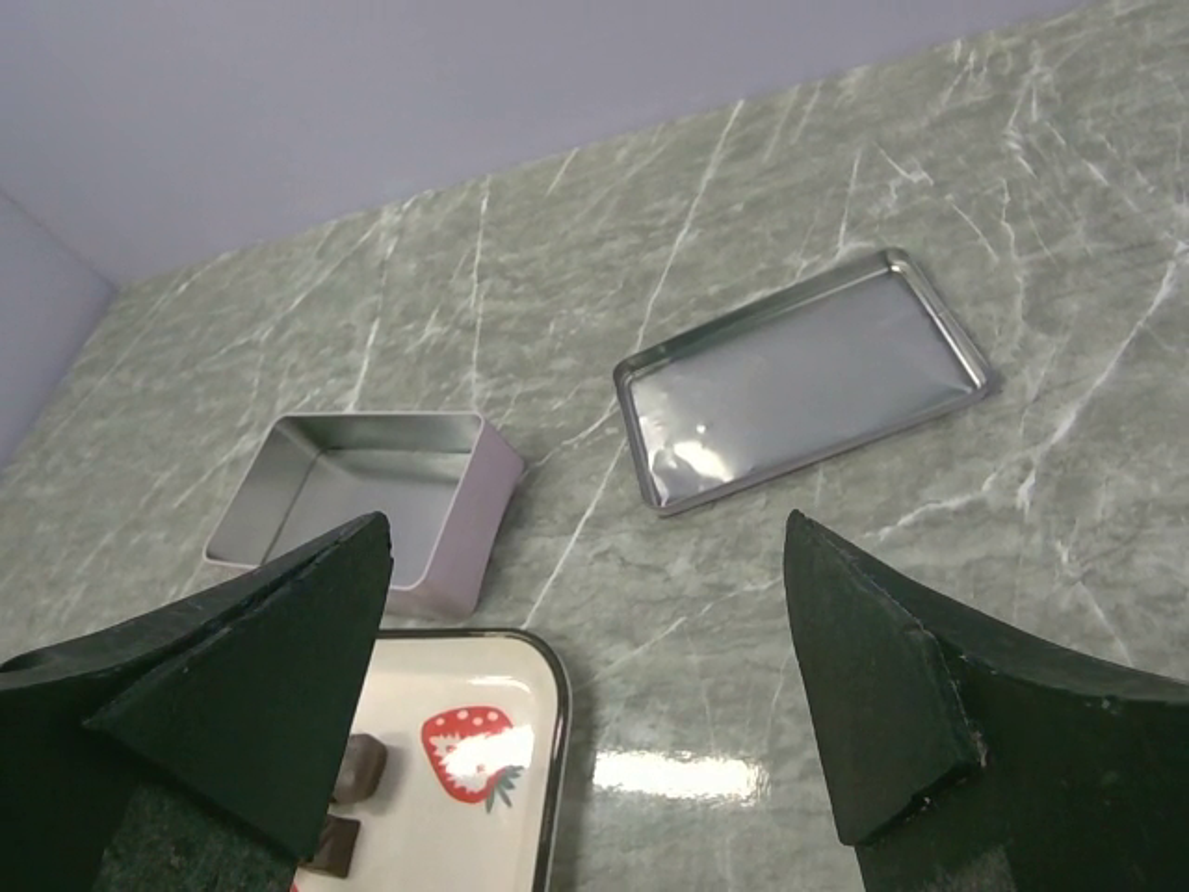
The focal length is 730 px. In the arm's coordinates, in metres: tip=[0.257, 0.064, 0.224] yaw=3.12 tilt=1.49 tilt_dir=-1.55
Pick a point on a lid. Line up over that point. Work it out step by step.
Lid: pixel (799, 381)
Spot straight below the gripper: (805, 752)
Gap right in the image ≈ 0.024 m
Gap up in the image ≈ 0.201 m
Image right, in the arm's axes = (cos(yaw), sin(yaw)) = (cos(3.12), sin(3.12)) = (-1.000, 0.022)
Image up, in the arm's axes = (-sin(yaw), cos(yaw)) = (-0.022, -1.000)
Move = gap right × image right + gap up × image up = 0.024 × (-1.000, 0.022) + 0.201 × (-0.022, -1.000) = (-0.028, -0.200) m
New position = tip + move = (0.257, 0.064) + (-0.028, -0.200) = (0.229, -0.136) m
Length of the move = √((-0.028)² + (-0.200)²) = 0.202 m
Already lined up (within 0.02 m)? 0.202 ≥ 0.02, so no
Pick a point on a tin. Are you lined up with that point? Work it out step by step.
Tin: pixel (363, 487)
Spot straight below the gripper: (805, 752)
Gap right in the image ≈ -0.285 m
Gap up in the image ≈ 0.197 m
Image right, in the arm's axes = (cos(yaw), sin(yaw)) = (cos(3.12), sin(3.12)) = (-1.000, 0.022)
Image up, in the arm's axes = (-sin(yaw), cos(yaw)) = (-0.022, -1.000)
Move = gap right × image right + gap up × image up = -0.285 × (-1.000, 0.022) + 0.197 × (-0.022, -1.000) = (0.281, -0.203) m
New position = tip + move = (0.257, 0.064) + (0.281, -0.203) = (0.538, -0.139) m
Length of the move = √(0.281² + (-0.203)²) = 0.347 m
Lined up (within 0.02 m)? 0.347 ≥ 0.02, so no
